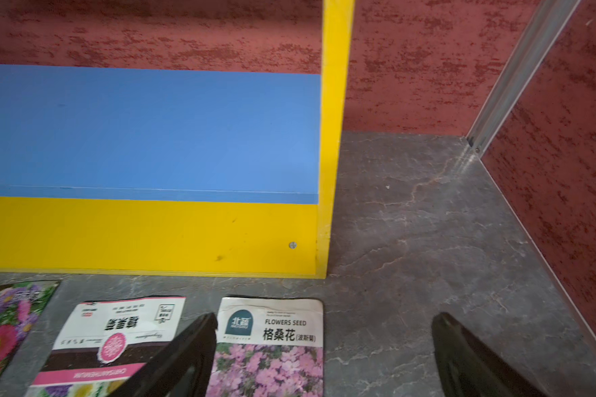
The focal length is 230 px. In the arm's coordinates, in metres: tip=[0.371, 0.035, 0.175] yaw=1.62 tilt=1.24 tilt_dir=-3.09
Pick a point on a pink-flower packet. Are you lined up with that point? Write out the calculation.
Pink-flower packet: pixel (269, 350)
Spot straight below the gripper: (320, 386)
Gap right in the image: about -0.050 m
Gap up in the image: about 0.024 m
Image right, in the arm's axes = (cos(yaw), sin(yaw)) = (cos(1.62), sin(1.62)) = (-0.049, 0.999)
Image up, in the arm's axes = (-sin(yaw), cos(yaw)) = (-0.999, -0.049)
Move = gap right * image right + gap up * image up = -0.050 * (-0.049, 0.999) + 0.024 * (-0.999, -0.049) = (-0.022, -0.051) m
Target = tip + move = (0.371, 0.035) + (-0.022, -0.051) = (0.349, -0.016) m
Length of the move = sqrt((-0.022)^2 + (-0.051)^2) = 0.056 m
Lined up (within 0.02 m)? 0.056 >= 0.02, so no
